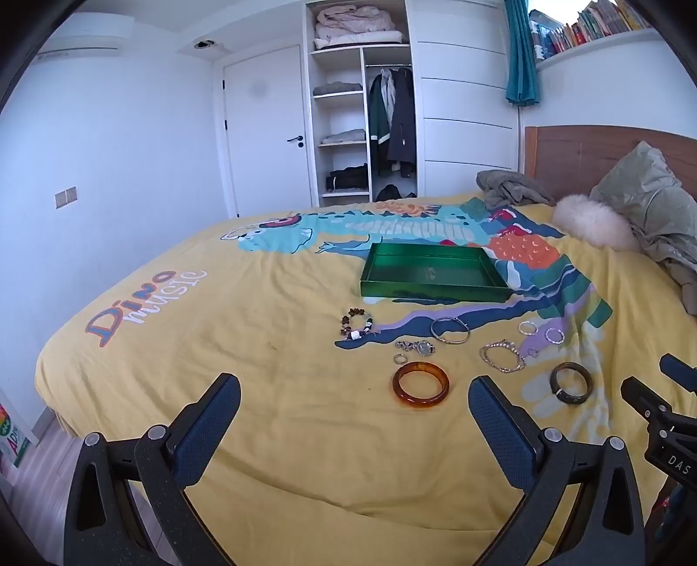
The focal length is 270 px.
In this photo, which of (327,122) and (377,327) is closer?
(377,327)

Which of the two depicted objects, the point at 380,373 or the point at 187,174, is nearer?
the point at 380,373

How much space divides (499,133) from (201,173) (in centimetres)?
248.0

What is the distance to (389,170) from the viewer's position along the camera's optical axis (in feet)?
5.92

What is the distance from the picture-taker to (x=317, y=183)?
5.784 feet

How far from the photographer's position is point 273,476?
241mm

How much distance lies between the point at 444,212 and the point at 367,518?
1.14 m

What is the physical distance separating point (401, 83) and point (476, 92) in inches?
20.27

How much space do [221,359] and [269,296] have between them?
19.9 cm

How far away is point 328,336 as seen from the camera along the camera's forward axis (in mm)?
443

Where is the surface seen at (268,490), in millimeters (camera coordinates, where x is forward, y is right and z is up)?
(223, -92, -209)

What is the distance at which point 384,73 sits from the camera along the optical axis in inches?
55.92

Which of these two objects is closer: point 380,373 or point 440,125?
point 380,373

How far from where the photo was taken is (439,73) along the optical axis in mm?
1227

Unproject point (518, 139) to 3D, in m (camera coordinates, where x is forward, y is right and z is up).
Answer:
(1.353, 1.126, 1.083)

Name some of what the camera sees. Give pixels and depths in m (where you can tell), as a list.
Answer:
- crumpled grey garment (509,186): 0.876 m
- silver bangle (451,329)
- beaded bracelet (356,325)
- dark bangle (571,382)
- empty green tray (435,290): 0.501 m
- amber bangle (421,385)

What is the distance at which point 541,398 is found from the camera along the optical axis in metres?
0.28

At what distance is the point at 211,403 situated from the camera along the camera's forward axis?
80 millimetres
